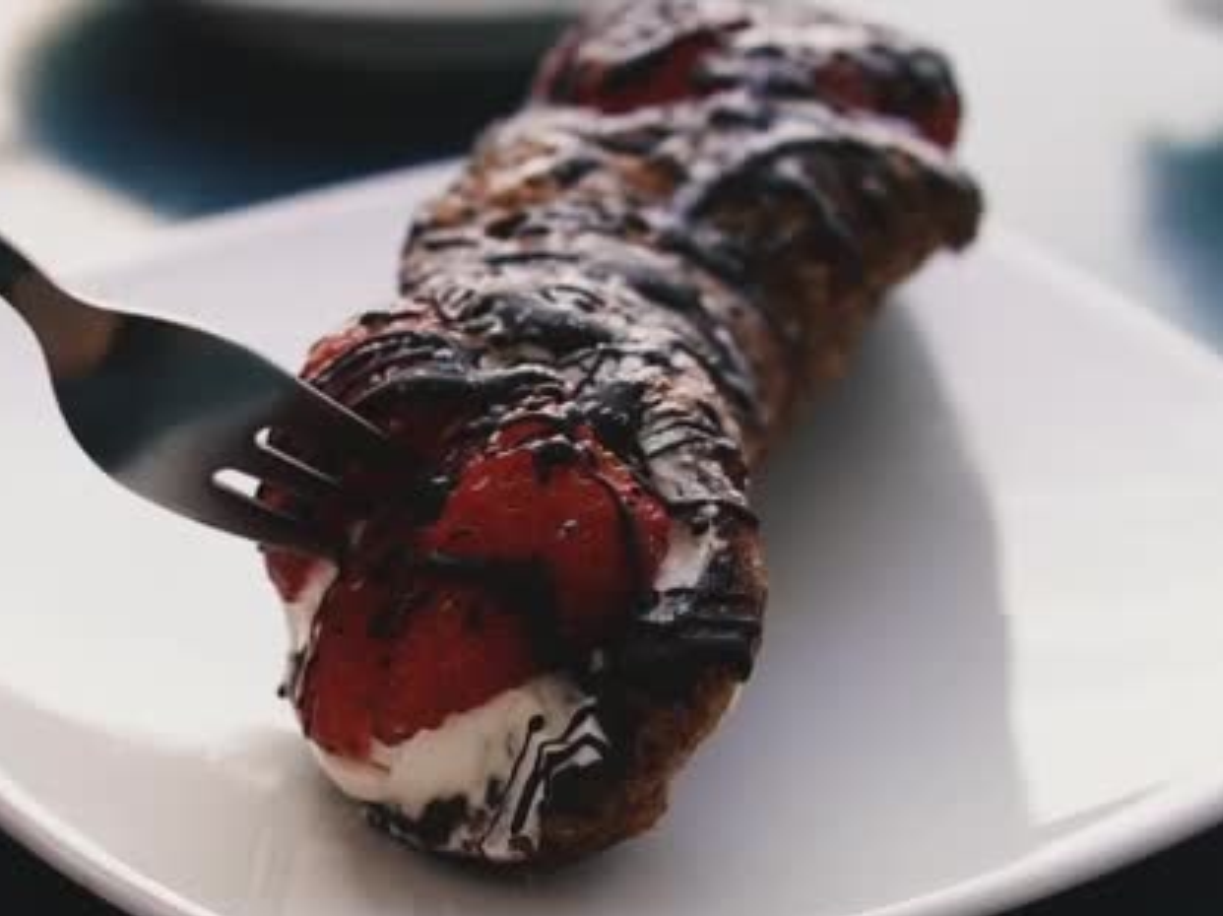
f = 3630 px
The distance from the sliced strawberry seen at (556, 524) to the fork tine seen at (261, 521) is 37 mm.
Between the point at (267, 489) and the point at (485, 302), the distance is 36 mm.
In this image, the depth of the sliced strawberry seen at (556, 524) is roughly 382 mm.
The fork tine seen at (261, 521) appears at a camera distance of 400 mm.
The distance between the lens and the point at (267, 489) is 405 mm.
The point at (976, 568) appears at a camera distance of 457 mm.
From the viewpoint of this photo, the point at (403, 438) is 399 mm away.
